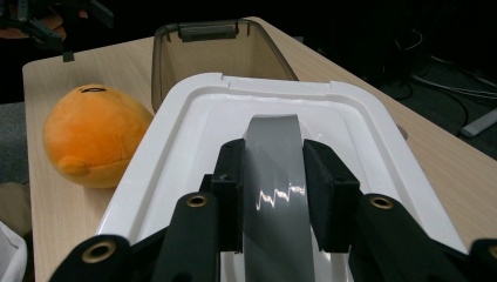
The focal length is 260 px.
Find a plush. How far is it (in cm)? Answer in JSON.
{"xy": [97, 122], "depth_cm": 27.7}
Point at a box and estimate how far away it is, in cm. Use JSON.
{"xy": [229, 47], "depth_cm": 43.9}
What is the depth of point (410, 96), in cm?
171.3
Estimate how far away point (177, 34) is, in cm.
40.3
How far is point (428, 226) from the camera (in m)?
0.105
